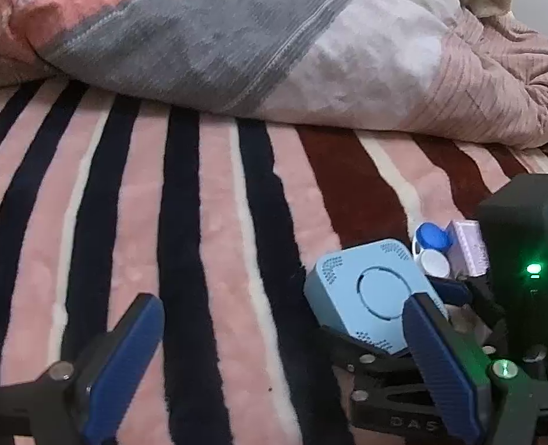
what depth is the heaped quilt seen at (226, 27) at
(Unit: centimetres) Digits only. 33.6
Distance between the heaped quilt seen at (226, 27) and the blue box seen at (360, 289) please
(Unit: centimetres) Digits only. 29.5
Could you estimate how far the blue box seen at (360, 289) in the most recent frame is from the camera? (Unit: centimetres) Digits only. 21.9
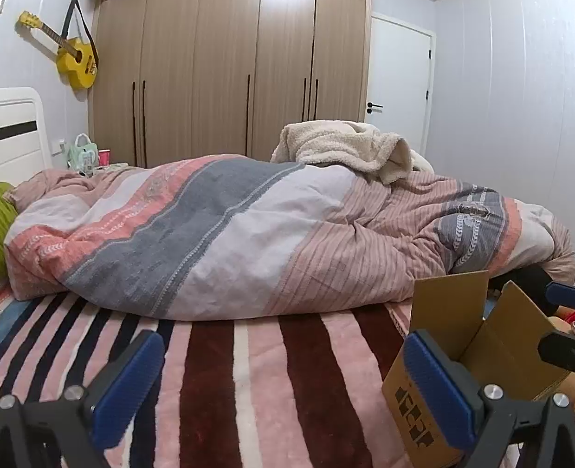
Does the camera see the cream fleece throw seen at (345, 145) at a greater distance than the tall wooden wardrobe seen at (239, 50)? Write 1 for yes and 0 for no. 0
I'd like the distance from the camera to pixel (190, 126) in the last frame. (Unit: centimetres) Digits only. 187.4
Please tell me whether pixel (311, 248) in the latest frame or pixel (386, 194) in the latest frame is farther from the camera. pixel (386, 194) in the latest frame
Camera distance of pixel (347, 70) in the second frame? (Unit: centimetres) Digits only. 187.2
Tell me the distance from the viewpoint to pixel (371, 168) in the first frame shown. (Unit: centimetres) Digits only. 35.0
